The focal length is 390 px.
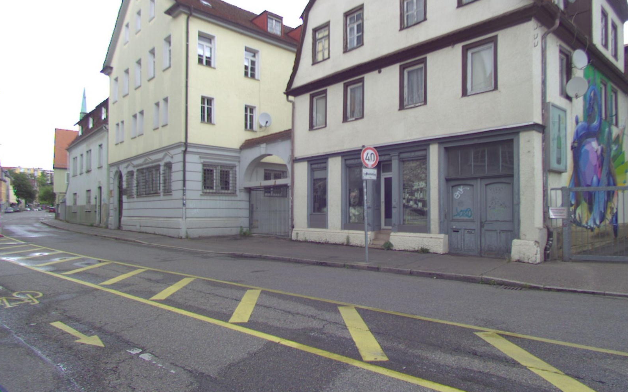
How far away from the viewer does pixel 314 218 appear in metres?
16.7

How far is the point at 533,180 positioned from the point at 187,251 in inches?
468

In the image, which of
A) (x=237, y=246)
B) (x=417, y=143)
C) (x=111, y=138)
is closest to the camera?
(x=417, y=143)

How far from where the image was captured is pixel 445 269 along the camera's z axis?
9.57 meters

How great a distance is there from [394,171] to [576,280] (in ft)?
21.9

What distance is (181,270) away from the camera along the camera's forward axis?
9.64 metres

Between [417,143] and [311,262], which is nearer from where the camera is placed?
[311,262]

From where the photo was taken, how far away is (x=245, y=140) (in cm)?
2118

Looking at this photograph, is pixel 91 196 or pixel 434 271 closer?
pixel 434 271

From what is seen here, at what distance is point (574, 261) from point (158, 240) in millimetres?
16641

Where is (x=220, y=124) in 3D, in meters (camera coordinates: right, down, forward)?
(-4.82, -3.60, 20.27)

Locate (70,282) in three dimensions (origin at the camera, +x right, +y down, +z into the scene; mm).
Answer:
(-4890, 1692, 7834)

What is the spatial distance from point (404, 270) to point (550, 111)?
6.08m

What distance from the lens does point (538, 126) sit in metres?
10.6

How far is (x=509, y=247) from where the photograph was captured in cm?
1114

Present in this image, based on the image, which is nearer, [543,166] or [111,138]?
[543,166]

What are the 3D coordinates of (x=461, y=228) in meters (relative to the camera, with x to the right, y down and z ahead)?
(4.57, 1.00, 12.19)

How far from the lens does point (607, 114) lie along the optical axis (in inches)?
606

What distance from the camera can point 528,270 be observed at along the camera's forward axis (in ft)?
30.5

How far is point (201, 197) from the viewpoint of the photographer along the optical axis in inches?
773

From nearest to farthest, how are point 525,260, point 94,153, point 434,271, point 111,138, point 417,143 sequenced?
point 434,271
point 525,260
point 417,143
point 111,138
point 94,153

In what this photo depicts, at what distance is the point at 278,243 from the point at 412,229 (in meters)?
5.95

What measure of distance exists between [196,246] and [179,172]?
14.7 feet
